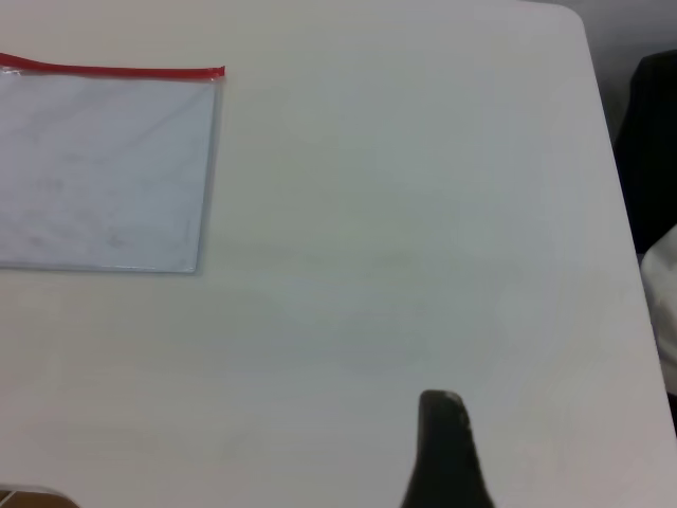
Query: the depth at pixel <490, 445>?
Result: Approx. 474 mm
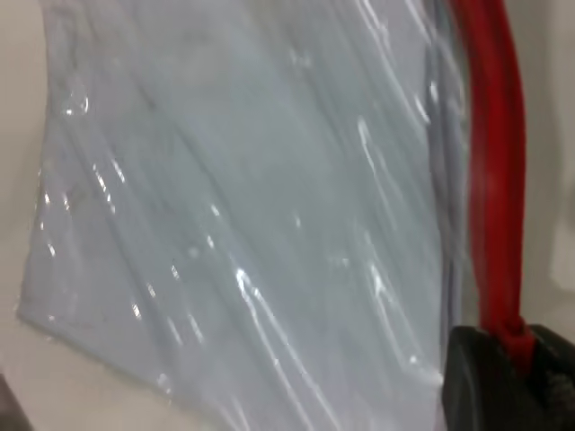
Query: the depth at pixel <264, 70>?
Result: Approx. 216 mm
